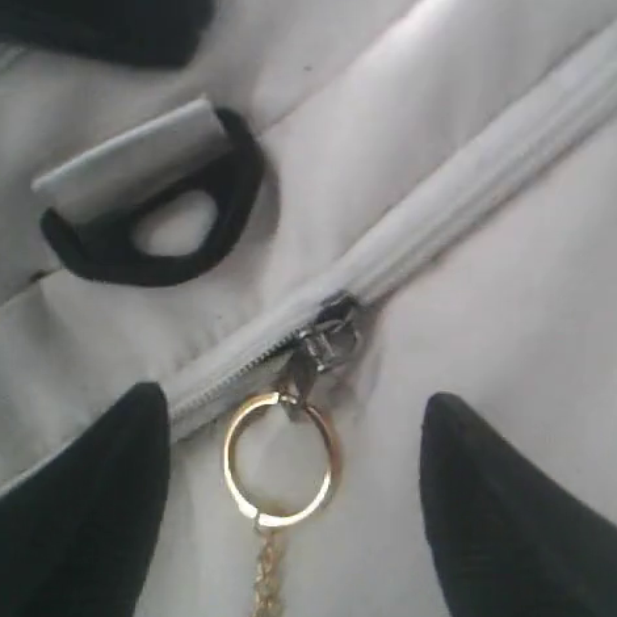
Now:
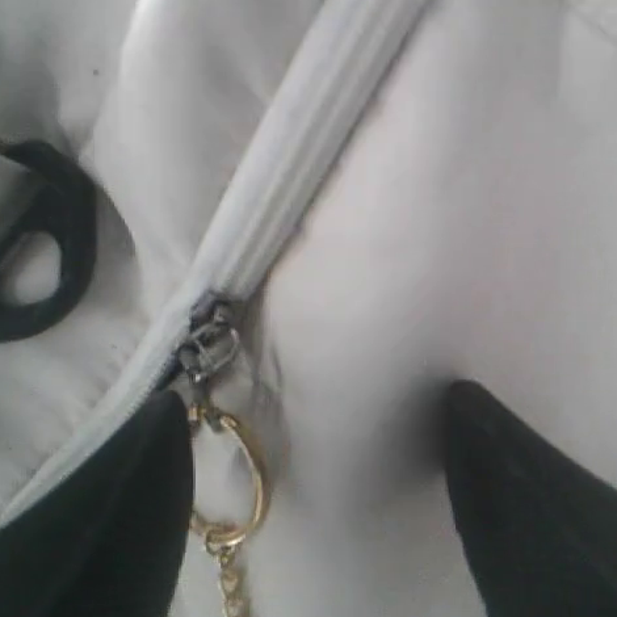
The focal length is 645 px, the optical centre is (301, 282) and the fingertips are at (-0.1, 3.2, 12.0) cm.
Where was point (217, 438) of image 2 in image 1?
[292, 425]
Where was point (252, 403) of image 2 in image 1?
[336, 400]
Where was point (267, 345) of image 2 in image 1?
[371, 353]
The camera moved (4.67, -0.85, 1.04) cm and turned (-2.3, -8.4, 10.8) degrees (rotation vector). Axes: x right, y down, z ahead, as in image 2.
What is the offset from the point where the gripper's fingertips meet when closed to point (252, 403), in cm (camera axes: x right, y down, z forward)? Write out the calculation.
Match in image 1: (336, 400)
Lens distortion: small
Corrected for the turn = (336, 400) rotated by (2.3, 8.4, -10.8) degrees = (451, 358)
Parallax in x = 451 - 252 = 199 px
Pixels from centre = 451 - 301 = 150 px
Depth = (focal length × move right - pixels from centre × move ahead) / parallax = (645 × 4.67 - 150 × 1.04) / 199 = (3012.15 - 156) / 199 = 2856.15 / 199 = 14.4 cm
Right of the camera = (x - centre x) × depth / focal length = (252 - 301) × 14.4 / 645 = -1.1 cm
Down from the camera = (y - centre y) × depth / focal length = (403 - 282) × 14.4 / 645 = 2.7 cm
From the fingertips = (right, down, depth) - fingertips = (-1.1, 2.7, 14.4) - (-0.1, 3.2, 12.0) = (-1.0, -0.5, 2.4) cm
Between the fingers? no
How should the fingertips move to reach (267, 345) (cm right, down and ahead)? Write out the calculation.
Match in image 1: (371, 353)
Lens distortion: small
Corrected for the turn = (371, 353) rotated by (2.3, 8.4, -10.8) degrees = (478, 305)
Parallax in x = 478 - 267 = 211 px
Pixels from centre = 478 - 301 = 177 px
Depth = (focal length × move right - pixels from centre × move ahead) / parallax = (645 × 4.67 - 177 × 1.04) / 211 = (3012.15 - 184.08) / 211 = 2828.07 / 211 = 13.4 cm
Right of the camera = (x - centre x) × depth / focal length = (267 - 301) × 13.4 / 645 = -0.7 cm
Down from the camera = (y - centre y) × depth / focal length = (345 - 282) × 13.4 / 645 = 1.3 cm
From the fingertips = (right, down, depth) - fingertips = (-0.7, 1.3, 13.4) - (-0.1, 3.2, 12.0) = (-0.6, -1.9, 1.4) cm
Between the fingers? no
